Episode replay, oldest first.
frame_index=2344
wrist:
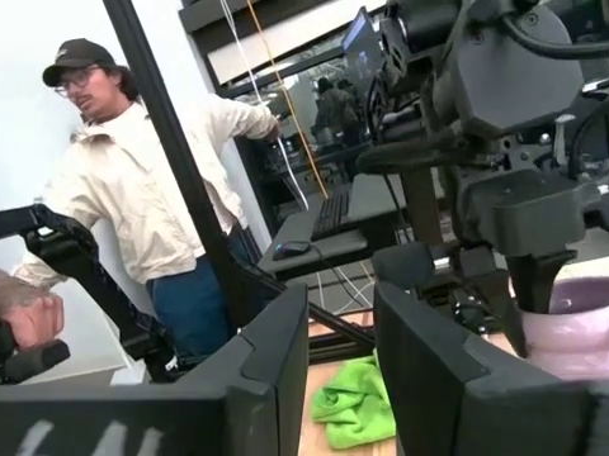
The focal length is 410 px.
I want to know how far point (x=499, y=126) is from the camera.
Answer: The distance between the camera and point (x=499, y=126) comes out to 0.25m.
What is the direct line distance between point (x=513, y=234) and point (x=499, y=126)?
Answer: Point (x=513, y=234) and point (x=499, y=126) sit about 0.07m from each other.
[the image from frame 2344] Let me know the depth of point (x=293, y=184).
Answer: In camera coordinates, point (x=293, y=184) has a depth of 3.80m.
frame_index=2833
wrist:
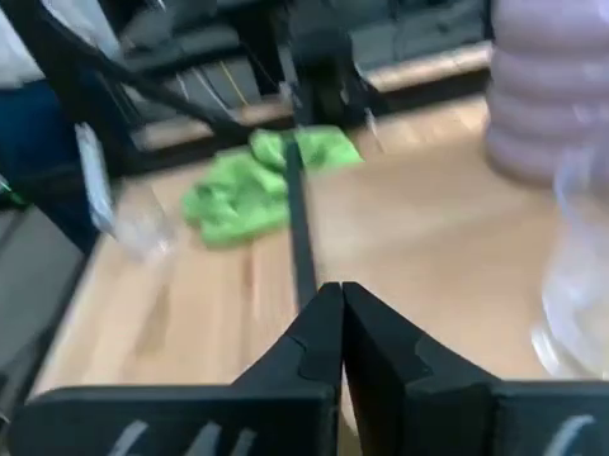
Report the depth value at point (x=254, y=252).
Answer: Looking through the camera, point (x=254, y=252) is about 0.49m away.
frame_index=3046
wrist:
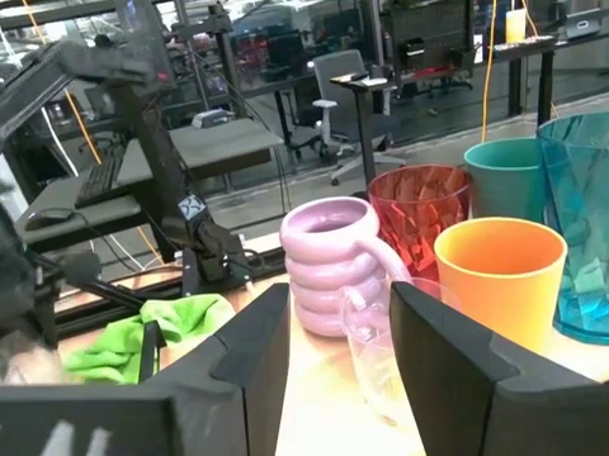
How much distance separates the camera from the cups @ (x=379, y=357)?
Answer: In camera coordinates, the cups @ (x=379, y=357) have a depth of 0.27m.
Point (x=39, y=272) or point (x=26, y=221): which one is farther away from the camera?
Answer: Of the two, point (x=39, y=272) and point (x=26, y=221), the farther is point (x=26, y=221).
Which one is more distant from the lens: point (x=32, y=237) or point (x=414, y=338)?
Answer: Given point (x=32, y=237) and point (x=414, y=338), the farther one from the lens is point (x=32, y=237).
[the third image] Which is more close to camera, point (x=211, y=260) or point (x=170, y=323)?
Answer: Of the two, point (x=211, y=260) and point (x=170, y=323), the one nearest the camera is point (x=170, y=323).
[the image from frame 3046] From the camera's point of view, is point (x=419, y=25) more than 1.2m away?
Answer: yes
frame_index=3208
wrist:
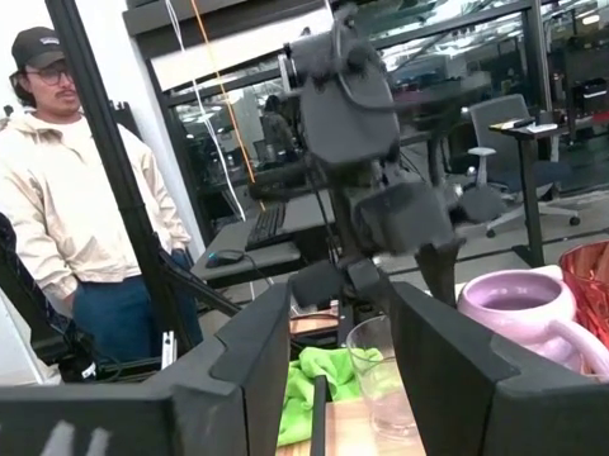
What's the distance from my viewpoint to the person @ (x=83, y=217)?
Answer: The person @ (x=83, y=217) has a depth from the camera of 1.36m.
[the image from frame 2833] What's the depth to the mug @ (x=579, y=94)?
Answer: The mug @ (x=579, y=94) lies at roughly 0.21m from the camera.
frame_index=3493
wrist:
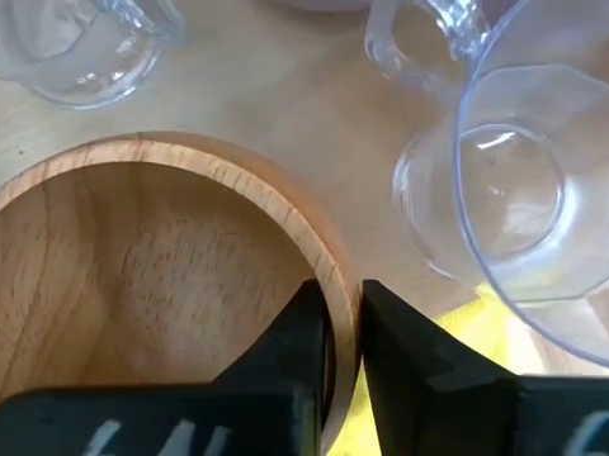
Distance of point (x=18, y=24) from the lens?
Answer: Point (x=18, y=24) has a depth from the camera of 0.16m.
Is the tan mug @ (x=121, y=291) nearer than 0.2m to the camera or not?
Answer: yes
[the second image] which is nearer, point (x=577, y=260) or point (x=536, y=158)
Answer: Of point (x=577, y=260) and point (x=536, y=158), the one in front from the camera's view is point (x=577, y=260).
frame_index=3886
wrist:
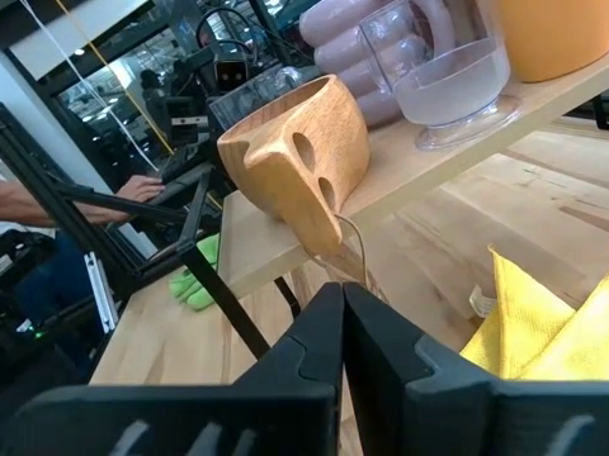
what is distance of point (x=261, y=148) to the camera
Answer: Looking through the camera, point (x=261, y=148) is about 0.17m away.
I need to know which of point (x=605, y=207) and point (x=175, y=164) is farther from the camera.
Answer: Comparing how far point (x=605, y=207) and point (x=175, y=164) are from the camera, the farther is point (x=175, y=164).
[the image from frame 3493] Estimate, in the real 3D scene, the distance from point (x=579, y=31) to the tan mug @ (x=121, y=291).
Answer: From point (x=579, y=31) to the tan mug @ (x=121, y=291) it is 0.18m.
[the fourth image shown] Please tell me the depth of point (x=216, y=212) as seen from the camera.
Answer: Looking through the camera, point (x=216, y=212) is about 3.88m away.
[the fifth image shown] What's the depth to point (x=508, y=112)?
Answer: The estimated depth of point (x=508, y=112) from the camera is 0.15m.
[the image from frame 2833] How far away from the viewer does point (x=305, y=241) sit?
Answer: The depth of point (x=305, y=241) is 0.22m.
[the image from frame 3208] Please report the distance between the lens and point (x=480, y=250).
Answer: The distance between the lens and point (x=480, y=250) is 3.25m.
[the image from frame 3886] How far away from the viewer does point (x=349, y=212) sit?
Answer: The image puts point (x=349, y=212) at a depth of 0.23m.
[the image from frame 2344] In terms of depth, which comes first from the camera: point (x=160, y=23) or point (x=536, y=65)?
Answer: Comparing point (x=160, y=23) and point (x=536, y=65), the smaller distance from the camera belongs to point (x=536, y=65).
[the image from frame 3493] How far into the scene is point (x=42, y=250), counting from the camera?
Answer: Along the camera's viewing axis, point (x=42, y=250) is 0.11m out.
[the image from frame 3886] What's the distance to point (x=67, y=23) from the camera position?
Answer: From where the picture was taken, point (x=67, y=23) is about 3.31m away.
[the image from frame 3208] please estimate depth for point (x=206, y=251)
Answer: From the lens, point (x=206, y=251) is about 1.45m away.
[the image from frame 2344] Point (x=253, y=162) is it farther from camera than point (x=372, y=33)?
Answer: yes
